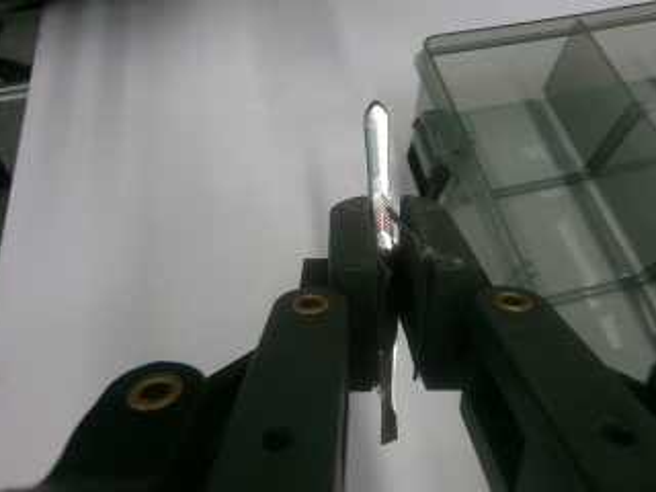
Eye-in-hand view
estimated depth of the thin shiny metal strip located at column 378, row 165 = 10.1 centimetres
the spot at pixel column 115, row 46 distance to camera = 22.9 centimetres
measured depth of the spot at pixel column 5, row 70 = 106.2 centimetres
the spot at pixel column 462, row 363 distance from the thin shiny metal strip located at column 378, row 165 = 4.7 centimetres
